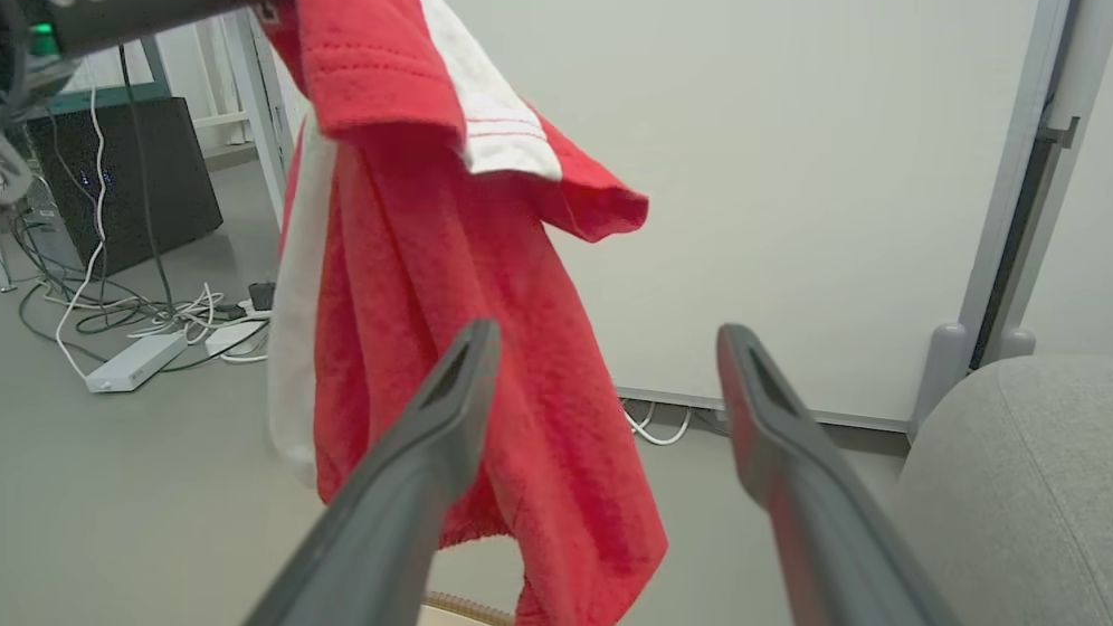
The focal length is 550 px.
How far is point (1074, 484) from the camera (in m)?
0.307
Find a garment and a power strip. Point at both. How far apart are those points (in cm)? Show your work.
Garment: at (435, 172), depth ~ 13.6 cm
Power strip: at (127, 371), depth ~ 105.7 cm
Difference across the image ~ 93.7 cm
Depth difference = 105.7 - 13.6 = 92.1 cm
Total distance = sqrt(difference across the image**2 + depth difference**2) = sqrt(93.7**2 + 92.1**2) = 131.4 cm
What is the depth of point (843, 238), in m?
0.681
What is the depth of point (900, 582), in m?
0.059
